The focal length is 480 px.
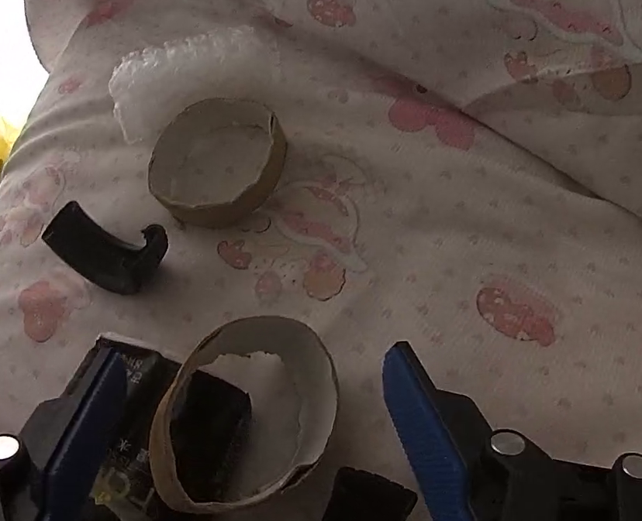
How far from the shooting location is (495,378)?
131mm

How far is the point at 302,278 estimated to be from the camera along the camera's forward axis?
0.528ft

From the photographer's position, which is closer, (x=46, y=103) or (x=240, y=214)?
(x=240, y=214)

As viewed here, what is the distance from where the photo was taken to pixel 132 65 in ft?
0.57

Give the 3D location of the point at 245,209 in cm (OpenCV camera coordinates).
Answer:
(-2.7, -1.8, 17.0)

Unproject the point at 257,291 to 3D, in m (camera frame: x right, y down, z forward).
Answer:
(-0.021, 0.011, 0.161)

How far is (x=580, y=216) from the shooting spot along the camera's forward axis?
15.2 centimetres

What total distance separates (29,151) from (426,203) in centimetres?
22.0

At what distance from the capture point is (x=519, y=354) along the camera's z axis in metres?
0.13

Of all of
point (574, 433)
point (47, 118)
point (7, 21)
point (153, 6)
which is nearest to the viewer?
point (574, 433)

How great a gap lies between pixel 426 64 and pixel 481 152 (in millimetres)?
41

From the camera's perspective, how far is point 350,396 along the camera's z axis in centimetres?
13.6

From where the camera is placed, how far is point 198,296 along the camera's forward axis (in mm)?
162

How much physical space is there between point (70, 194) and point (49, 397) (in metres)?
0.10

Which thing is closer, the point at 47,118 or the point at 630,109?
the point at 630,109

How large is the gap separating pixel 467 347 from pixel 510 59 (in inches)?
3.90

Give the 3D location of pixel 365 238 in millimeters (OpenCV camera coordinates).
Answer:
(16, -7, 166)

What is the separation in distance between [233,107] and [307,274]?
0.07 metres

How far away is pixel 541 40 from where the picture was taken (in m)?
0.14

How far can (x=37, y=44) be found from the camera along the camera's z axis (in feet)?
1.08

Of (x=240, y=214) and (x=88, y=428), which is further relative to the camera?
(x=240, y=214)

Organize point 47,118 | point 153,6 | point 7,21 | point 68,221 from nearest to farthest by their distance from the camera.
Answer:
point 68,221 < point 47,118 < point 153,6 < point 7,21
